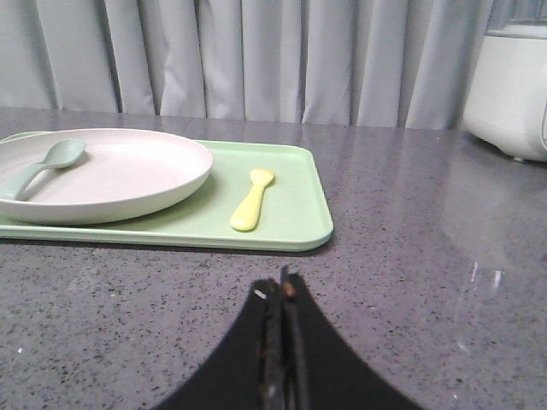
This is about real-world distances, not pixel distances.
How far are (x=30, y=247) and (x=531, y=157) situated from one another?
58.8 cm

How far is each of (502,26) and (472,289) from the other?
1.817 feet

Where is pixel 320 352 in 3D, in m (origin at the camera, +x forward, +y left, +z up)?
(0.076, -0.009, -0.028)

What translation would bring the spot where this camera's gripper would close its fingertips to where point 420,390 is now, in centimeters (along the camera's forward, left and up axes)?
(9.4, -7.1, -6.5)

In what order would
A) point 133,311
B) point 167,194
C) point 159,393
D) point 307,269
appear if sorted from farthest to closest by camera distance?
point 167,194 → point 307,269 → point 133,311 → point 159,393

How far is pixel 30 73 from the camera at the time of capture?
72.5 centimetres

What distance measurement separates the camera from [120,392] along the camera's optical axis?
0.657 feet

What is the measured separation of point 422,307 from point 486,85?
1.495ft

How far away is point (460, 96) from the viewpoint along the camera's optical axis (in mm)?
738

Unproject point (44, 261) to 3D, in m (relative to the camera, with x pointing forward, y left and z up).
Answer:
(0.301, 0.161, -0.047)

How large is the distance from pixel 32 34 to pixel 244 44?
35.1 centimetres

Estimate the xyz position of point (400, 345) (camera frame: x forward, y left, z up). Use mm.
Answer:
(239, -73, -85)

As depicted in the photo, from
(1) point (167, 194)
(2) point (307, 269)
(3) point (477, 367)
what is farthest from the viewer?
(1) point (167, 194)

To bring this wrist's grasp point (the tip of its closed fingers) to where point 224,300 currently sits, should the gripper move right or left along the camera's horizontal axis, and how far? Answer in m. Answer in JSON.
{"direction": "left", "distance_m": 0.033}

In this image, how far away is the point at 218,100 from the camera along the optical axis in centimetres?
74.0

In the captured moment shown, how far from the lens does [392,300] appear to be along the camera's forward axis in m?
0.278

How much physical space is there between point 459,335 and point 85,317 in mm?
219

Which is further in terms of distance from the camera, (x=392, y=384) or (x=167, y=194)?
(x=167, y=194)

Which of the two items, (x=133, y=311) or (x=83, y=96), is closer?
(x=133, y=311)

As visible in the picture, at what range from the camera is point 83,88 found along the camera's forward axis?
2.415 ft

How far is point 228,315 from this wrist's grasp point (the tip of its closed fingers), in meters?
0.147

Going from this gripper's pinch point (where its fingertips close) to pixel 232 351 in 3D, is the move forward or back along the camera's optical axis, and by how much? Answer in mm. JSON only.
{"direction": "back", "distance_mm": 39}

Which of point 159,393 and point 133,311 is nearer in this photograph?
point 159,393

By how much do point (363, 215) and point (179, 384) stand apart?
0.800 ft

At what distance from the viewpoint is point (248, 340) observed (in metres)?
0.081

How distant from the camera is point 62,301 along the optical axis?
0.260m

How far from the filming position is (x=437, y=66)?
711 mm
